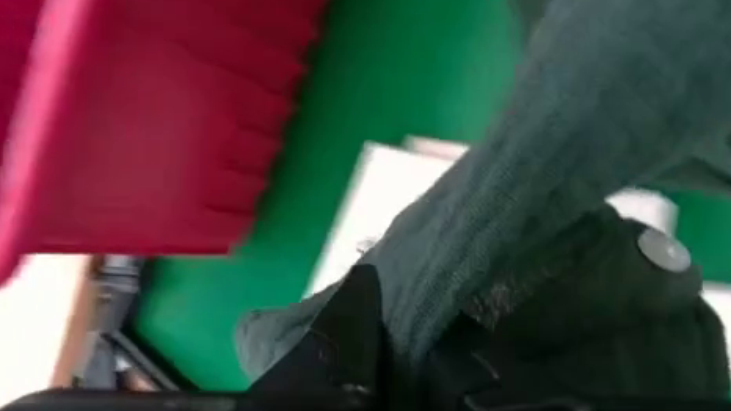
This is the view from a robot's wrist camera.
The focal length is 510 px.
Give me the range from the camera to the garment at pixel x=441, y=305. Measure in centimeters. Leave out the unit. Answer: 7.9
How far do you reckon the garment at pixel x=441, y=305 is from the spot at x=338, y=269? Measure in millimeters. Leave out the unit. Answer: 281
